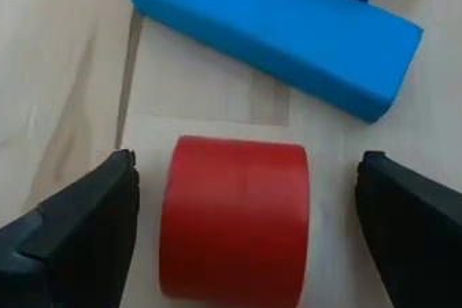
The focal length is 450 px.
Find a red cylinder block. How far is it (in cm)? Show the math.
Position in the image: (233, 219)
Edge pixels: (228, 306), (242, 141)
Apparent size = √((242 - 228)² + (306 - 141)²) = 166 px
Real size ≈ 3.5 cm
Depth = focal length × real size / apparent size = 450 × 3.5 / 166 = 9.5 cm
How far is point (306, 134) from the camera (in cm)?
11.5
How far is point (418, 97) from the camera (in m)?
0.12
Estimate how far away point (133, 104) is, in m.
0.12
